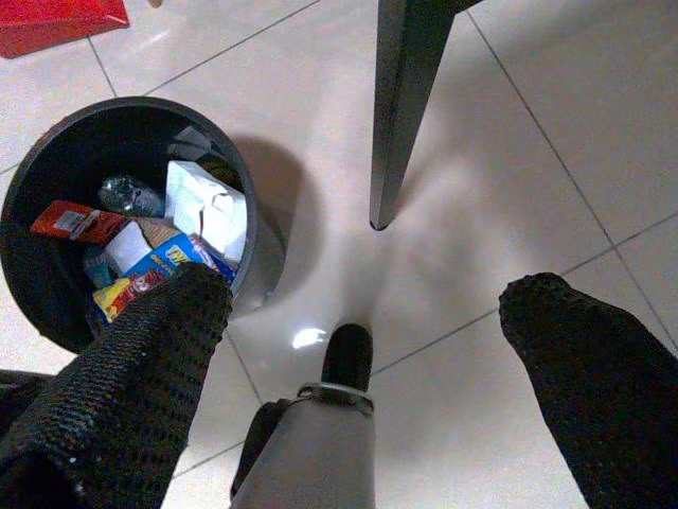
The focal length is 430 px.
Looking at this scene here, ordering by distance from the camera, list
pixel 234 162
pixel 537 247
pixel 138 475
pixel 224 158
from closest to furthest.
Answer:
pixel 138 475, pixel 234 162, pixel 224 158, pixel 537 247

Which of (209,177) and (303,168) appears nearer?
(209,177)

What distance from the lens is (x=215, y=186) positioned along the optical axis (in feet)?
1.611

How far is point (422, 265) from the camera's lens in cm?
62.1

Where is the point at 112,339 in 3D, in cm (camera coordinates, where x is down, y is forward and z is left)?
(1.4, 6.6, 3.5)

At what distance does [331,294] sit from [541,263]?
30.6 cm

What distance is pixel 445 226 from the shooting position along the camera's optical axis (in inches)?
24.56

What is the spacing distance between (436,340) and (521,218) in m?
0.215

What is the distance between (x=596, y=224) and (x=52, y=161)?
2.288ft

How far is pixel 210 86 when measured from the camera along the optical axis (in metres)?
0.673

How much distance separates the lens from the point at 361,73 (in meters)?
0.655

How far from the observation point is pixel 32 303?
427 millimetres

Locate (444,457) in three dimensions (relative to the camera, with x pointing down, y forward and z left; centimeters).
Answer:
(28.8, 59.2, -14.5)

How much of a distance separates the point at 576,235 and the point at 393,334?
0.984ft

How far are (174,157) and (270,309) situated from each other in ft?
0.813

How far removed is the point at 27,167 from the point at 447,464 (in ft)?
2.042

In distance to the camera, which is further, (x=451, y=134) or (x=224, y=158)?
(x=451, y=134)

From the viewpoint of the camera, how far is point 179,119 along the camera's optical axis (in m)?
0.457

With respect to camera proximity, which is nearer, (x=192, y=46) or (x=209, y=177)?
(x=209, y=177)

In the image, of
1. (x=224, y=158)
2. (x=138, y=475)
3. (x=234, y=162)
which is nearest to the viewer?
(x=138, y=475)

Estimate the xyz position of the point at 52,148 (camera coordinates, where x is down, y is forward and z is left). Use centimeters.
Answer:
(-10.4, 44.1, 29.8)

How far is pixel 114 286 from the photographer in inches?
18.26

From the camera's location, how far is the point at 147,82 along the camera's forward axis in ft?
2.243
